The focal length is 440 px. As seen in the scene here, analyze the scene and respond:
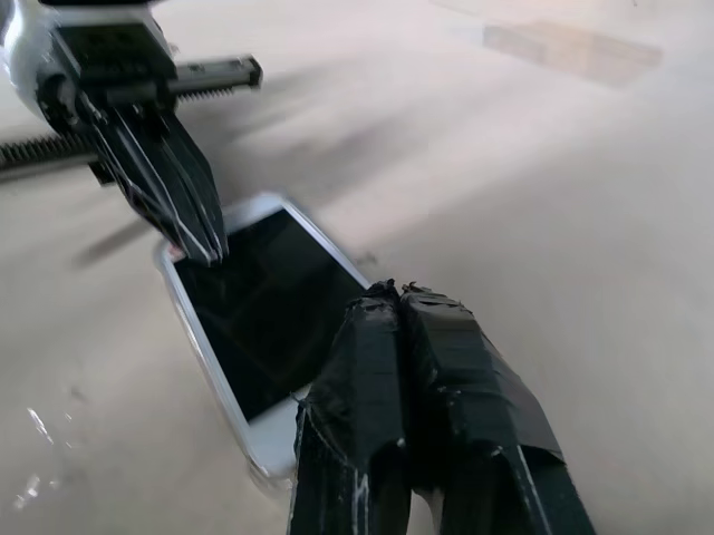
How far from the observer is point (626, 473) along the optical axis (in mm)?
105

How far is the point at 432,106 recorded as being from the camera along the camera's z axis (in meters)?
0.238

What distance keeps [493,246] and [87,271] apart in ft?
0.550

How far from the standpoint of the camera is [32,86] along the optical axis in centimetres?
16.7

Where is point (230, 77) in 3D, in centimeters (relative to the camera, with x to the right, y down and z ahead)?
(-5.6, -8.7, 20.1)

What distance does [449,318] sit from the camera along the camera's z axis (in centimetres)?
7.7

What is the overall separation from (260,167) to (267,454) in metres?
0.145

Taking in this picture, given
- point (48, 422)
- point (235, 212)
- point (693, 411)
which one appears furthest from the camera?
point (235, 212)

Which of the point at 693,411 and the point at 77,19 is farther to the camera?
the point at 77,19

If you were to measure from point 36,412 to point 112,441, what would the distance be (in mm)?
34

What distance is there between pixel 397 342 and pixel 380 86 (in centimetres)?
22.6

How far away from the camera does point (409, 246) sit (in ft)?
0.559

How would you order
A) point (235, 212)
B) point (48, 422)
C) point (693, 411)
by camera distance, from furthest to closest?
point (235, 212) → point (48, 422) → point (693, 411)

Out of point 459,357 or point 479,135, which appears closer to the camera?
point 459,357

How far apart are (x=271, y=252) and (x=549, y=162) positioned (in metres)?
0.125

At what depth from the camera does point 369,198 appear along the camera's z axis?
0.194 metres

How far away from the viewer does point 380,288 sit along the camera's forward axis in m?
0.096

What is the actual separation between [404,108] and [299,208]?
0.091 metres

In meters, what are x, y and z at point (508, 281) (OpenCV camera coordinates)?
(0.054, 0.005, 0.150)

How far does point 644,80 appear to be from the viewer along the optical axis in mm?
226

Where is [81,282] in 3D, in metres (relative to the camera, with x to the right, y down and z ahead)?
(-0.113, 0.006, 0.183)

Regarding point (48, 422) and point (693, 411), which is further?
point (48, 422)

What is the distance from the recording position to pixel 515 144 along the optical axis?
0.203 meters
